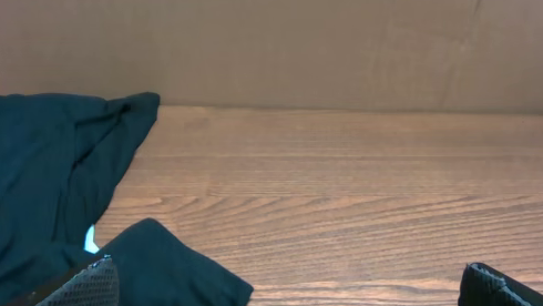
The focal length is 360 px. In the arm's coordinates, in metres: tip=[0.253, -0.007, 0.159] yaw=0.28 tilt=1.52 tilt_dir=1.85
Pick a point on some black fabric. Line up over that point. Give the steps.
Black fabric: at (36, 152)
Where the gripper would land: below the picture
Offset right in the picture ≈ -0.272 m
Offset up in the picture ≈ 0.272 m
Picture right, in the arm's axes = (cos(yaw), sin(yaw)) = (cos(0.28), sin(0.28)) = (0.961, 0.276)
Picture up, in the arm's axes = (-sin(yaw), cos(yaw)) = (-0.276, 0.961)
Move = offset right × picture right + offset up × picture up = -0.272 × (0.961, 0.276) + 0.272 × (-0.276, 0.961) = (-0.336, 0.186) m
Target = tip + move = (0.253, -0.007) + (-0.336, 0.186) = (-0.083, 0.179) m
Distance to move = √((-0.336)² + 0.186²) = 0.384 m
Lined up before the move (within 0.02 m)? 0.384 ≥ 0.02, so no
